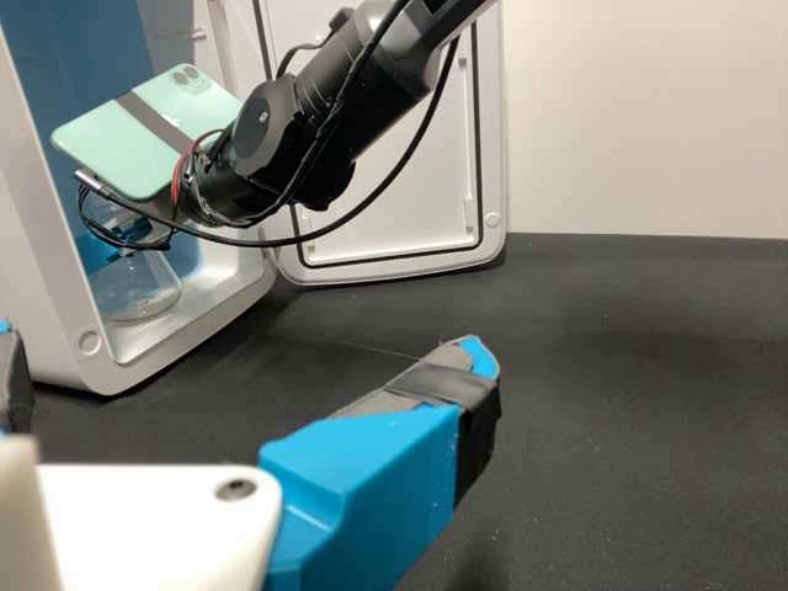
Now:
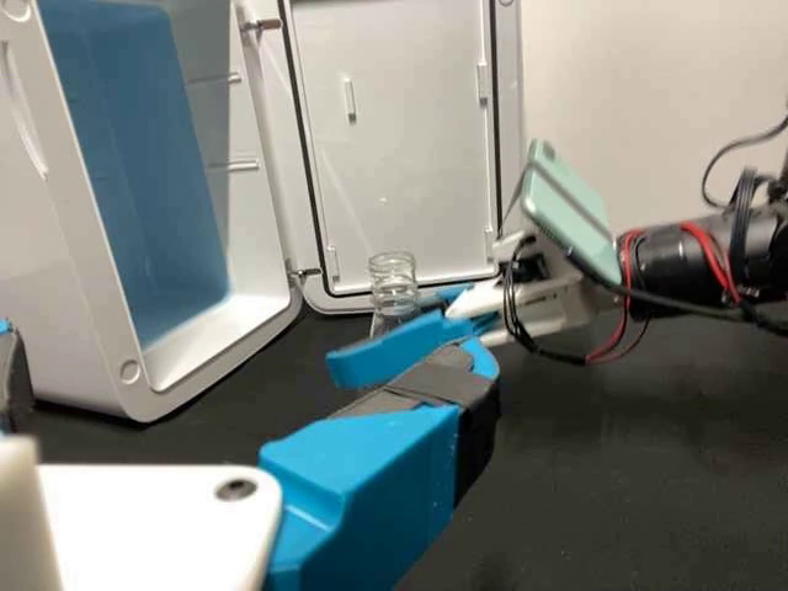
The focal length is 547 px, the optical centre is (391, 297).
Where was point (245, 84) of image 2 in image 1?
[210, 39]
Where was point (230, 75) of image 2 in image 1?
[195, 32]
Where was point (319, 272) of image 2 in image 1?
[293, 243]
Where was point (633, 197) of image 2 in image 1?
[615, 166]
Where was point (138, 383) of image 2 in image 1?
[99, 355]
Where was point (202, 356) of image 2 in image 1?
[169, 328]
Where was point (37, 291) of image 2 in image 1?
out of view
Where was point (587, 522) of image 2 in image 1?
[563, 490]
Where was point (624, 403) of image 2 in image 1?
[602, 371]
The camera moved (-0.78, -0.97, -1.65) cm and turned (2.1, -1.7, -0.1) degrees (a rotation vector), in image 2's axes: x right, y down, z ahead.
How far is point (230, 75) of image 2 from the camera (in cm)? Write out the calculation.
Same point in image 1: (195, 32)
Lens distortion: small
Corrected for the turn = (195, 32) rotated by (-2.1, 1.7, 0.1) degrees = (217, 59)
Shift in y = 59 - 75 = -16 px
Pixels from centre = 59 - 297 = -238 px
Depth = (focal length * move down - pixels from centre * move ahead) / shift = (547 * (-0.97) - (-238) * (-1.65)) / (-16) = (-530.59 - 392.7) / (-16) = -923.29 / (-16) = 57.7 cm
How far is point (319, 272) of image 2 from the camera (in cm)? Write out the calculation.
Same point in image 1: (293, 243)
Lens distortion: small
Corrected for the turn = (293, 243) rotated by (-2.1, 1.7, 0.1) degrees = (310, 263)
Shift in x = 310 - 319 = -9 px, too small to triangulate
Depth by eye ~ 66.1 cm
